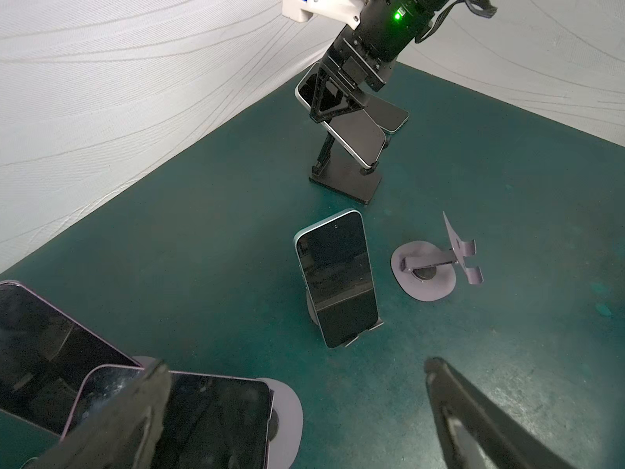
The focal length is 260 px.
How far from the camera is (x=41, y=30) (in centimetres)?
28.3

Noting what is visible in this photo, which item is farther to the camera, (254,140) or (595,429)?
(254,140)

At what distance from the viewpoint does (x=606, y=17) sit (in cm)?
45.4

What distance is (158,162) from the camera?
49.4cm

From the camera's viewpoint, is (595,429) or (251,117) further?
(251,117)

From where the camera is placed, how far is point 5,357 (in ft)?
0.64

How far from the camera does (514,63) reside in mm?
565

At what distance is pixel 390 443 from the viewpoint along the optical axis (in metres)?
0.29

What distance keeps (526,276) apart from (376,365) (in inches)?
9.52

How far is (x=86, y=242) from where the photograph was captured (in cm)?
40.8

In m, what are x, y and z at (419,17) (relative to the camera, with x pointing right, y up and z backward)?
(0.094, 0.181, -0.233)

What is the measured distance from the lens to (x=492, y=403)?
7.4cm

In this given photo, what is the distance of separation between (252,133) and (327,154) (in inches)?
7.23

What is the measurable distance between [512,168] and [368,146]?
282 millimetres

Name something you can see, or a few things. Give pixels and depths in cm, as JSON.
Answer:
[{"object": "dark phone", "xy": [336, 280], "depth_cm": 27.0}, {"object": "pink-rimmed phone", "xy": [211, 418], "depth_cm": 21.0}, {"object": "empty lilac stand", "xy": [429, 268], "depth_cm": 37.7}, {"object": "silver phone", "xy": [358, 140], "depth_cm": 37.7}, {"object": "black phone stand", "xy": [346, 182], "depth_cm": 45.7}]

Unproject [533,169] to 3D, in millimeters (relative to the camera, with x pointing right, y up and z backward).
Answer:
(380, 106, -475)

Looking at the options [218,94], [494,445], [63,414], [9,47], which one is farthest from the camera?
[218,94]

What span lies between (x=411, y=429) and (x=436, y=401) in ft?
0.84
